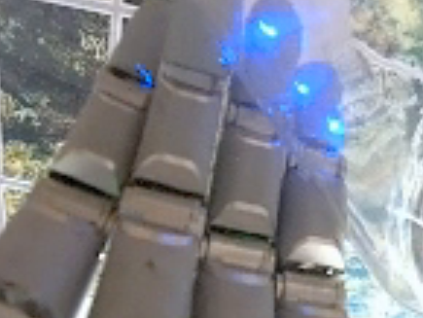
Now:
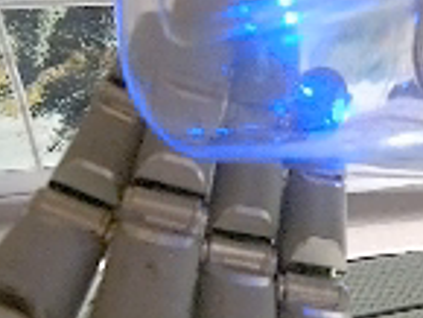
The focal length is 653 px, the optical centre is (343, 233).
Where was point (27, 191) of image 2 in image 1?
out of view
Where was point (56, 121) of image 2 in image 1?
hidden
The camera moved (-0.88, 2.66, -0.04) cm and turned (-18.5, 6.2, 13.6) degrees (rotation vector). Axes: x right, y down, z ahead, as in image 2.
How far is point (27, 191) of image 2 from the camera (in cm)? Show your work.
Match in image 1: out of view, so can't triangulate
Estimated depth ≈ 81.1 cm
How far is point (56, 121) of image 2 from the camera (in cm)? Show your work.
Match in image 1: hidden, so can't triangulate
Estimated depth ≈ 76.0 cm
